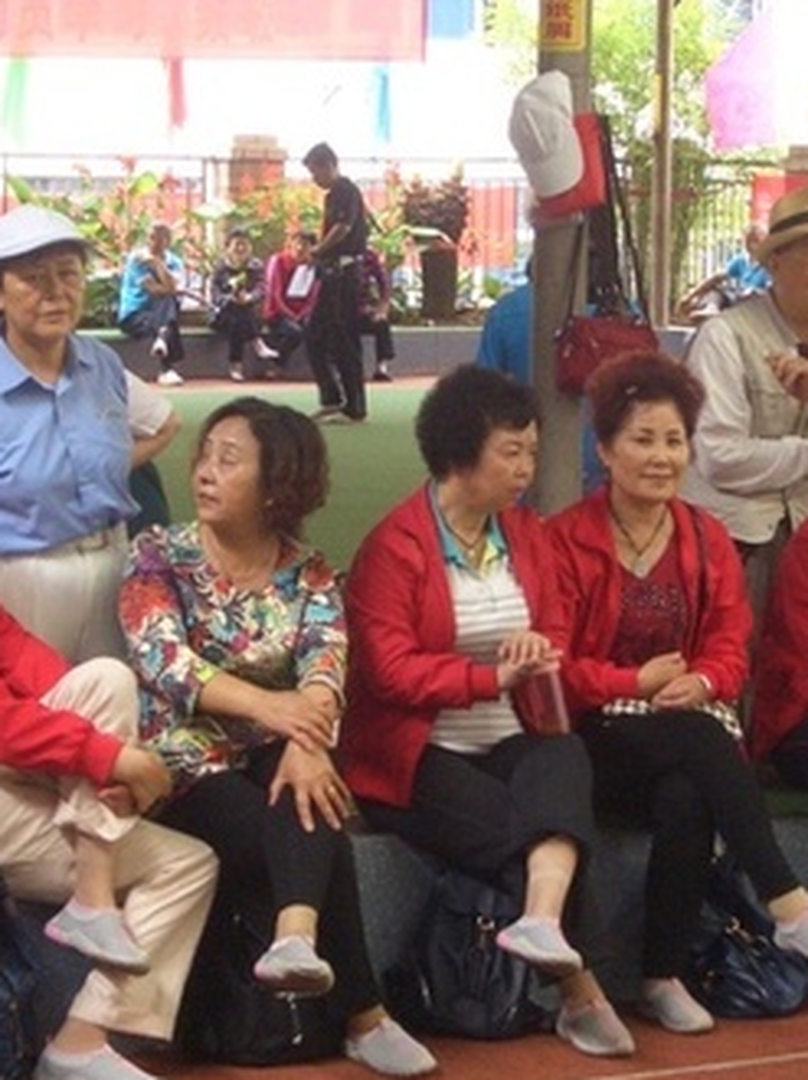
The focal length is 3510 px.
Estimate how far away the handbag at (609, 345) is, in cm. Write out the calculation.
Edge pixels: (556, 385), (653, 327)
Real size: about 23.3 cm
Apparent size = sqrt((653 - 556)^2 + (385 - 327)^2) = 113 px
Depth = focal length * real size / apparent size = 3510 * 23.3 / 113 = 723.7 cm
